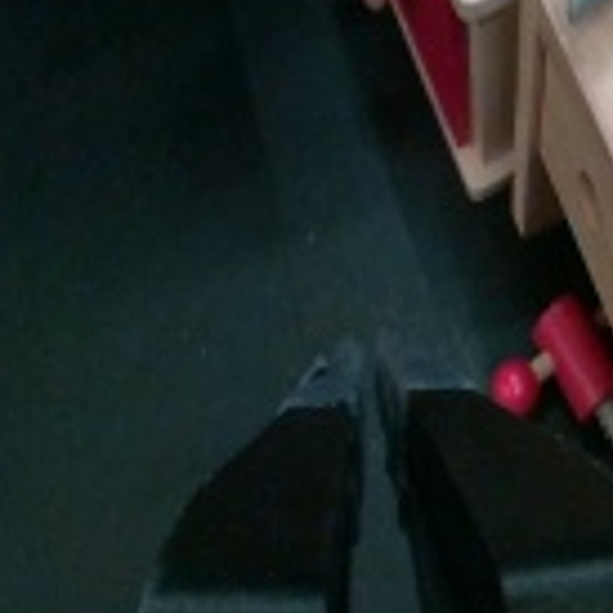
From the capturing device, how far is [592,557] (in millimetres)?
73

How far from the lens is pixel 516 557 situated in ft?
0.243

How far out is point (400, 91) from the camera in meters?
0.403

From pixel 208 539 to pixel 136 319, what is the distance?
1.080 feet

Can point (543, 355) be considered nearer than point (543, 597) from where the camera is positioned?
No

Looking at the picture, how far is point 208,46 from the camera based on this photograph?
1.489 ft

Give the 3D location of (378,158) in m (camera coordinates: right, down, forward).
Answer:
(0.040, -0.062, 0.392)

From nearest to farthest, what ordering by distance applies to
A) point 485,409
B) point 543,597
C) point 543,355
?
point 543,597 → point 485,409 → point 543,355

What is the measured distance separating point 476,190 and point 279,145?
0.121m

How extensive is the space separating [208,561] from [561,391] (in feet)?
0.907

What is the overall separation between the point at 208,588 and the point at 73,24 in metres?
0.478

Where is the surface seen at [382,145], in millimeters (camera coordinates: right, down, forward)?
(43, -68, 394)

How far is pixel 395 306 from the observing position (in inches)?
14.18

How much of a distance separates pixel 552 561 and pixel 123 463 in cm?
32.4

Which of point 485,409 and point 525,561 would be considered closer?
point 525,561

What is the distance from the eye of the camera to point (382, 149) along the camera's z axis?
1.287 feet

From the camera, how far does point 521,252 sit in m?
0.351

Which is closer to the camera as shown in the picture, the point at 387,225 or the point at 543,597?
the point at 543,597

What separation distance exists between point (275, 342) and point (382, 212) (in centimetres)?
7.8

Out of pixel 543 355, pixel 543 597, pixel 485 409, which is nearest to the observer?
pixel 543 597

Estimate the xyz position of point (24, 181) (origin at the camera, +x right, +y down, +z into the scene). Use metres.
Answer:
(-0.180, -0.060, 0.456)

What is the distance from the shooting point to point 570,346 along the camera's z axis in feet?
1.005

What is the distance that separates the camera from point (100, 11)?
0.491 meters
